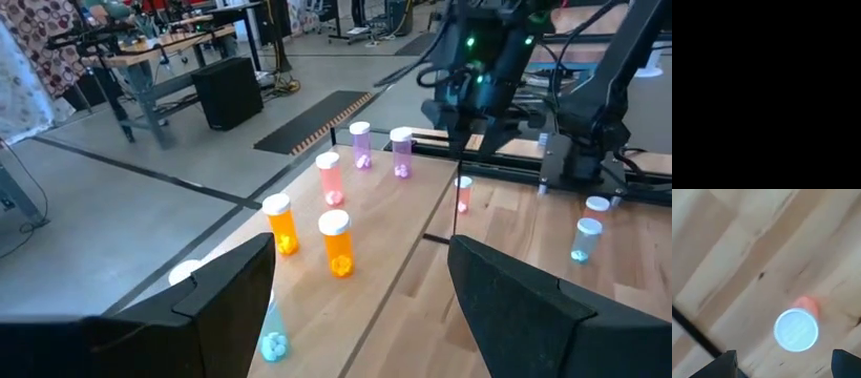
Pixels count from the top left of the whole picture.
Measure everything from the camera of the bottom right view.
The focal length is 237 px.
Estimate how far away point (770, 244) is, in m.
0.194
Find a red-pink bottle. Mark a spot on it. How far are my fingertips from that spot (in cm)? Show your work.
Where the fingertips would meet: at (788, 358), depth: about 10.9 cm
Red-pink bottle: at (797, 329), depth: about 14.4 cm
Ahead = object depth - fingertip depth = 14.4 - 10.9 = 3.5 cm
Right of the fingertips: about 0.9 cm
Down from the fingertips: about -1.2 cm
Total distance = sqrt(ahead^2 + right^2 + down^2) = sqrt(3.5^2 + 0.9^2 + (-1.2)^2) = 3.8 cm
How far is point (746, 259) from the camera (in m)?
0.203
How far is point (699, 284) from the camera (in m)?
0.219
